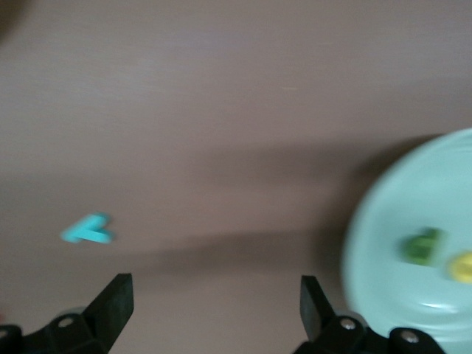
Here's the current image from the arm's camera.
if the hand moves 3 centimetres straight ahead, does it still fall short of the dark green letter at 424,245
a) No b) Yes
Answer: b
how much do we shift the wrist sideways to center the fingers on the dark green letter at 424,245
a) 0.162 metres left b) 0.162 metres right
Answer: b
